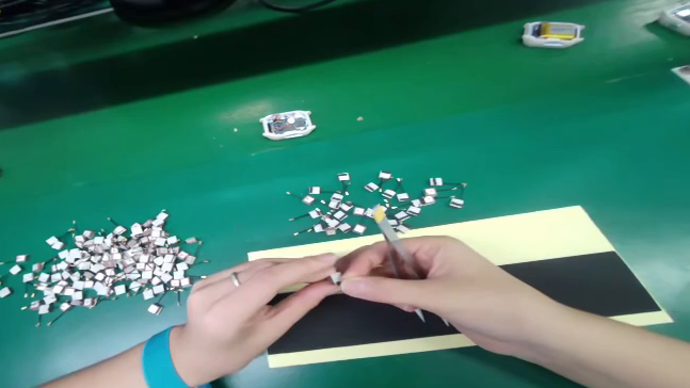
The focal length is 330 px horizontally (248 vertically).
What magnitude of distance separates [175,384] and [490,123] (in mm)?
374

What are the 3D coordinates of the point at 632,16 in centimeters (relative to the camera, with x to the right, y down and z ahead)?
(28.3, -24.4, 44.4)

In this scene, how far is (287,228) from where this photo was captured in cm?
27.7

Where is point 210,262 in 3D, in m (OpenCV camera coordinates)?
(-0.113, 0.077, 0.257)

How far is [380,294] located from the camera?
0.624 feet

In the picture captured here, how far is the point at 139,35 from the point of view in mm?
447

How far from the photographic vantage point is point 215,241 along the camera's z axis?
264mm

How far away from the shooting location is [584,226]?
0.307 metres

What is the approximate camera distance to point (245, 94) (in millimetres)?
365

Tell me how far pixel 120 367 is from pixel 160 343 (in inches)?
1.38

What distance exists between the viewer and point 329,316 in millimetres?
250

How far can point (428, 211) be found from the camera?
298 millimetres

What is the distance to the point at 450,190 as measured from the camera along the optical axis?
1.015ft

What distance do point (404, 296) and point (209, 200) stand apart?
0.635 ft

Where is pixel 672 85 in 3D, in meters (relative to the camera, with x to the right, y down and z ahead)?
(0.281, -0.129, 0.392)
